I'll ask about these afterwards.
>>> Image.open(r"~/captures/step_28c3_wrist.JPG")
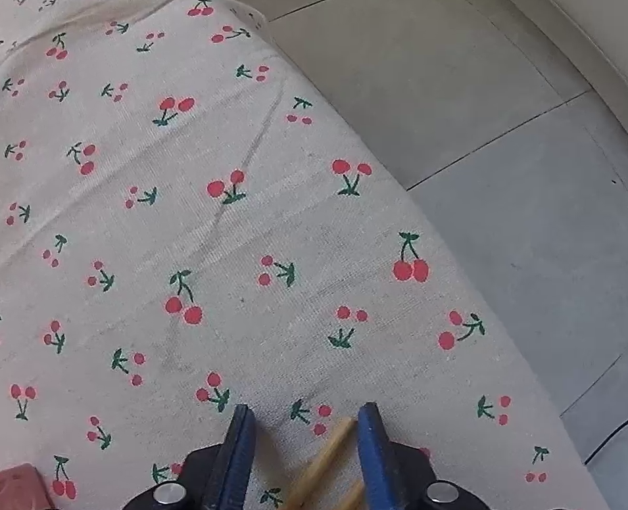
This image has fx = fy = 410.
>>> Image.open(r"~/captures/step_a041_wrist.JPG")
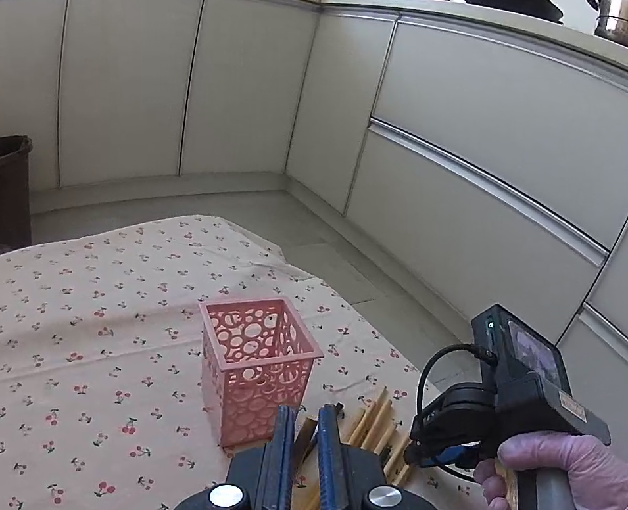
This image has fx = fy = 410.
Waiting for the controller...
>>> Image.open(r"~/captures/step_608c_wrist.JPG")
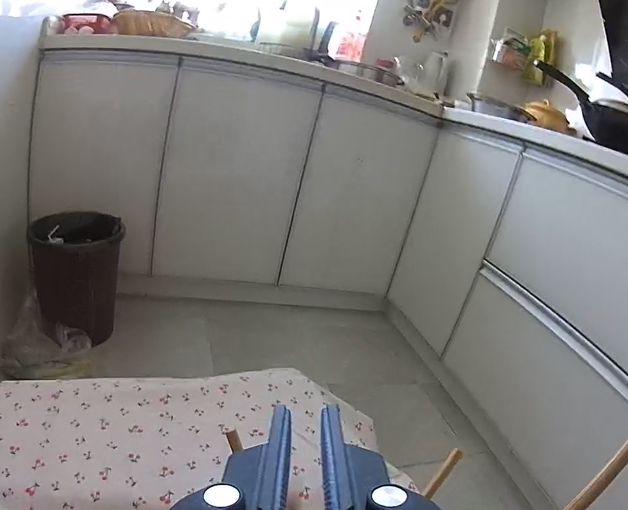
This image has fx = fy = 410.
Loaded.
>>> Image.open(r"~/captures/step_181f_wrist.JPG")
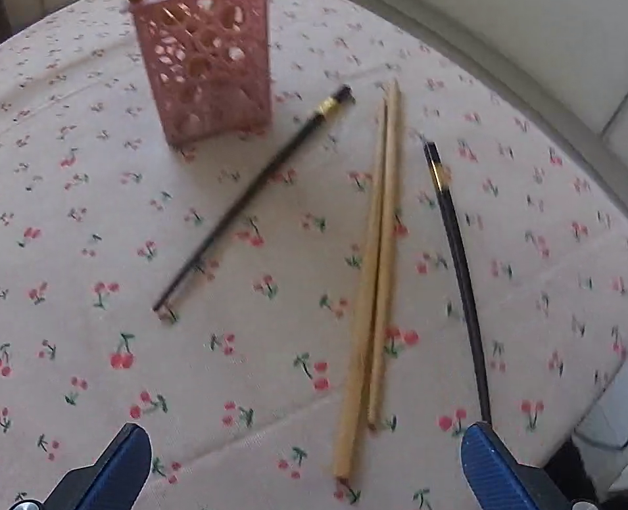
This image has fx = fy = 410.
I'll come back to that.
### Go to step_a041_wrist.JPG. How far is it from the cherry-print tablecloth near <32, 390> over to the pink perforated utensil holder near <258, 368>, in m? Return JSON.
{"value_m": 0.232}

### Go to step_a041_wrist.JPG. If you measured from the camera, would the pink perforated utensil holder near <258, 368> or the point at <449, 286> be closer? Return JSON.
{"value": "pink perforated utensil holder near <258, 368>"}

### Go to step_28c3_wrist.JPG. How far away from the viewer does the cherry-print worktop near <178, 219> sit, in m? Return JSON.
{"value_m": 0.136}

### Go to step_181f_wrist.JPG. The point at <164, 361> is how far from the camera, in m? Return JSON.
{"value_m": 0.169}

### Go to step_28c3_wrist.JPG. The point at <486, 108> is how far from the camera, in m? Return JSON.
{"value_m": 0.445}

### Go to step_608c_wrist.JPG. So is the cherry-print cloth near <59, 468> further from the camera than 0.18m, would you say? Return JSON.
{"value": true}

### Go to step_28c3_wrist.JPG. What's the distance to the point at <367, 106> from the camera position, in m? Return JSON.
{"value_m": 0.443}

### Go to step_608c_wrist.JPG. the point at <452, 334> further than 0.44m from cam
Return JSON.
{"value": true}

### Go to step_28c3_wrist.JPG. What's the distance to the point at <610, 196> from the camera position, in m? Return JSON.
{"value_m": 0.420}

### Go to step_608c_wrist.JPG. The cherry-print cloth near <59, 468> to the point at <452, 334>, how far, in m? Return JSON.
{"value_m": 1.009}

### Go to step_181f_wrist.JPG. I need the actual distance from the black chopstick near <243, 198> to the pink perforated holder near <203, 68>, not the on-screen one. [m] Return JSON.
{"value_m": 0.078}

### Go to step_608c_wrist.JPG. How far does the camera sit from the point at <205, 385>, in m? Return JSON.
{"value_m": 0.527}

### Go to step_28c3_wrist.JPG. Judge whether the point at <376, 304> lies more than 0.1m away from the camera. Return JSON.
{"value": true}

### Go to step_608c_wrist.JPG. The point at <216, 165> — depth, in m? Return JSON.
{"value_m": 1.101}

